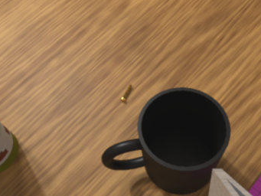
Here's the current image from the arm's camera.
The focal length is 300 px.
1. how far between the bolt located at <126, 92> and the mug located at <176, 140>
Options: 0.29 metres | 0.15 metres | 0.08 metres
0.08 metres
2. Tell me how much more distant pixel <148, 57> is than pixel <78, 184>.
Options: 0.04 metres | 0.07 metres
0.07 metres
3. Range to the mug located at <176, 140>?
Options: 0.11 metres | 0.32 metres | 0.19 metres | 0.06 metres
0.32 metres
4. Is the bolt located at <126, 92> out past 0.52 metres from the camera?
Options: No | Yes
No
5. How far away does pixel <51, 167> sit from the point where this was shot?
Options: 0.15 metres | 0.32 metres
0.32 metres
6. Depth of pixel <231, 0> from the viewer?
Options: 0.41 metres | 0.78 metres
0.41 metres
